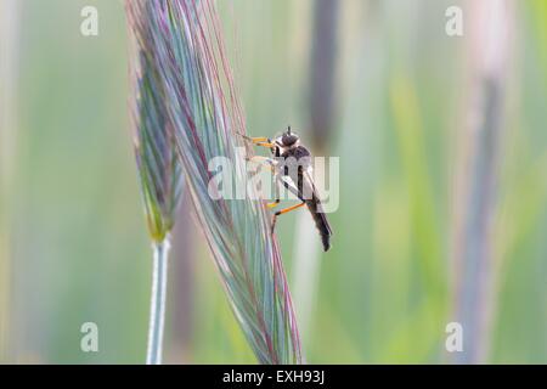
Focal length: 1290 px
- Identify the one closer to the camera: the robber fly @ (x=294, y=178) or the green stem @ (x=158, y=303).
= green stem
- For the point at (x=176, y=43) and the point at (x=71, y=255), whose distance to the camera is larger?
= point at (x=71, y=255)
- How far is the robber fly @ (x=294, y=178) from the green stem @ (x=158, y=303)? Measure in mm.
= 28
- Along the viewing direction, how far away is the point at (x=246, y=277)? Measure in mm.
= 126
